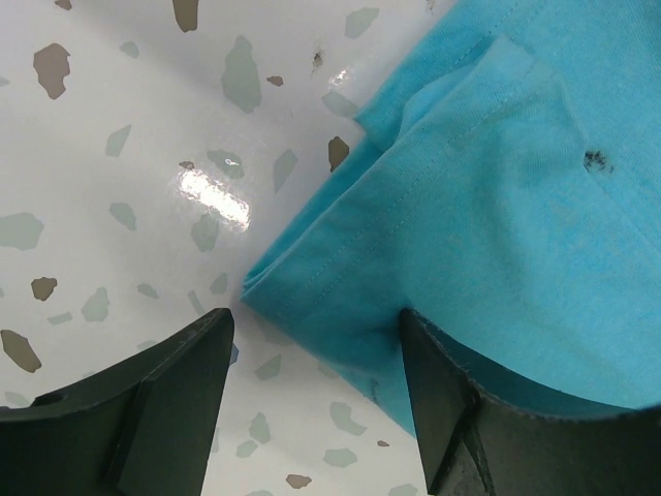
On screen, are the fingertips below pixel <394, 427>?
No

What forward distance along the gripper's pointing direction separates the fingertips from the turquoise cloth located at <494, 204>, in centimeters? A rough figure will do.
Around 2 centimeters

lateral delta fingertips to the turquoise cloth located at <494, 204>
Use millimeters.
61 millimeters to the right

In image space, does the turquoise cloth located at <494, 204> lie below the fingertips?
No

